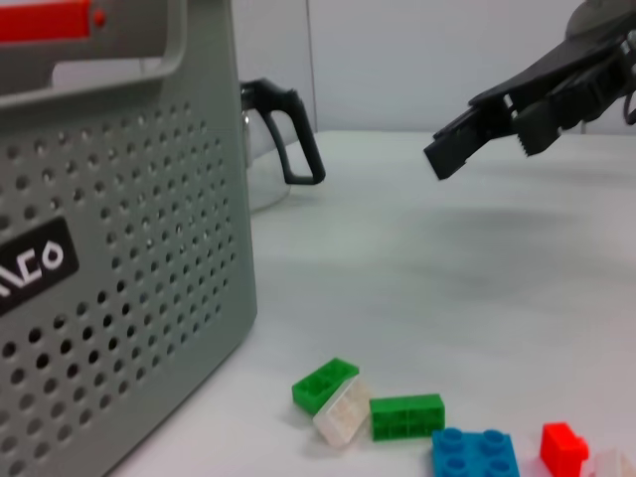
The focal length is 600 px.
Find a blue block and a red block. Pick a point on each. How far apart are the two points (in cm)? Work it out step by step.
Blue block: pixel (462, 454), depth: about 23.7 cm
Red block: pixel (563, 449), depth: about 23.0 cm
Offset across the image: about 3.7 cm
Depth offset = 23.7 - 23.0 = 0.7 cm
Straight-line distance = sqrt(offset across the image^2 + depth offset^2) = sqrt(3.7^2 + 0.7^2) = 3.8 cm
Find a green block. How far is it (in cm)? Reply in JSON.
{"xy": [312, 392], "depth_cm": 28.6}
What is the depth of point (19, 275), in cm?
19.9
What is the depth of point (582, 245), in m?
0.446
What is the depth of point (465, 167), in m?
0.677
